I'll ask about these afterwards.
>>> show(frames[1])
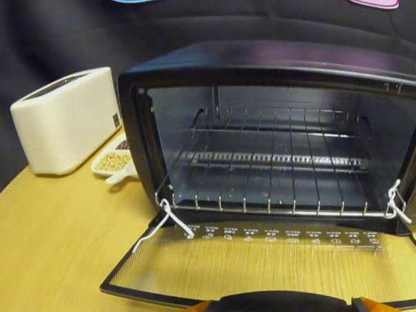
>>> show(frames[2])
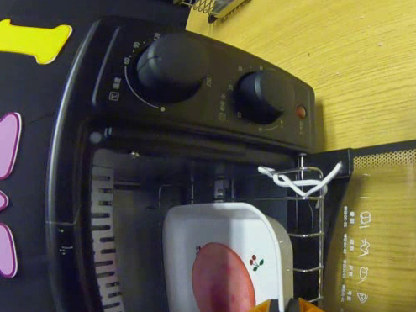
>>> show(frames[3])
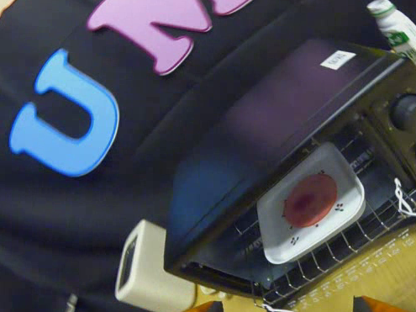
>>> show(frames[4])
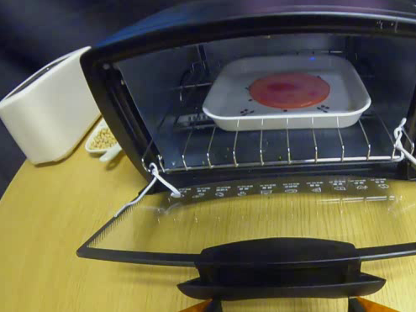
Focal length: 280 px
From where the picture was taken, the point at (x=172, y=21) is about 0.194 metres away.
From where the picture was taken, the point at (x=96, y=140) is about 0.453 metres away.
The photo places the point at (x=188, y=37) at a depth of 0.177 metres.
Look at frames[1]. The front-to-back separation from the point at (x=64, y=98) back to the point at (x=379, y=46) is 0.136 metres.
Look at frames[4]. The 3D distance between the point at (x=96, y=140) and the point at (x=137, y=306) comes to 0.327 metres.
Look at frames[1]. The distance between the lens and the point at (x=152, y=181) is 0.280 metres.
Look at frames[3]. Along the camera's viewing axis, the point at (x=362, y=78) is 0.200 metres out.
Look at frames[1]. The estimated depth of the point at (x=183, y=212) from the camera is 0.290 metres.
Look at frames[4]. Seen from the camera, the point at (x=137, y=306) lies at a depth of 0.215 metres.
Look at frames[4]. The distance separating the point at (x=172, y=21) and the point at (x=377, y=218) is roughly 0.268 metres.
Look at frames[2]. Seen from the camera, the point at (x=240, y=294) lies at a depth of 0.173 metres.
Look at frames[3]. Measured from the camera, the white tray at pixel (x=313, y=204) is 0.320 metres away.
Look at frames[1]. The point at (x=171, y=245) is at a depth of 0.304 metres.
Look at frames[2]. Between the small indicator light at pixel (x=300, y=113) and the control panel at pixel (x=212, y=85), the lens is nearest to the control panel.
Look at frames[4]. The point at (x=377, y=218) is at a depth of 0.215 metres.
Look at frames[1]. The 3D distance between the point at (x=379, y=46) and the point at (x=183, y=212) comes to 0.654 metres.
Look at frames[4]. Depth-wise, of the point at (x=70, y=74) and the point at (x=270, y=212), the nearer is the point at (x=270, y=212).
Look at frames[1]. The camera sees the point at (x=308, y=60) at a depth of 0.221 metres.
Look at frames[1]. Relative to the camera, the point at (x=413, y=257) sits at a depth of 0.219 metres.
